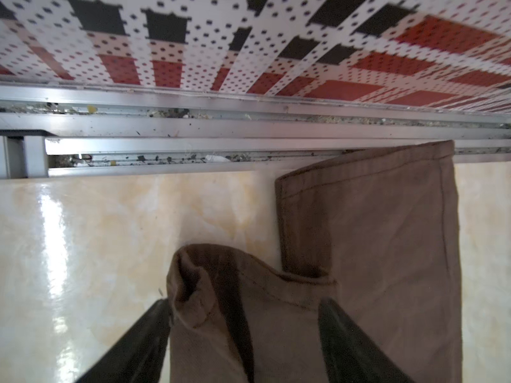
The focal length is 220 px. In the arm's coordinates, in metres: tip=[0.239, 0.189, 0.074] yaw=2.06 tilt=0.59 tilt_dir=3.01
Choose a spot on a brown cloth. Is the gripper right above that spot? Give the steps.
Brown cloth: pixel (368, 224)
Going straight down, the gripper lands at: (211, 265)
Offset right in the picture ≈ 0.145 m
Offset up in the picture ≈ 0.020 m
Picture right, in the arm's axes = (cos(yaw), sin(yaw)) = (cos(2.06), sin(2.06)) = (-0.470, 0.883)
Picture up, in the arm's axes = (-sin(yaw), cos(yaw)) = (-0.883, -0.470)
Move = offset right × picture right + offset up × picture up = 0.145 × (-0.470, 0.883) + 0.020 × (-0.883, -0.470) = (-0.086, 0.119) m
Goal = tip + move = (0.239, 0.189) + (-0.086, 0.119) = (0.153, 0.308) m
Length of the move = √((-0.086)² + 0.119²) = 0.147 m
Lined up (within 0.02 m)? 0.147 ≥ 0.02, so no
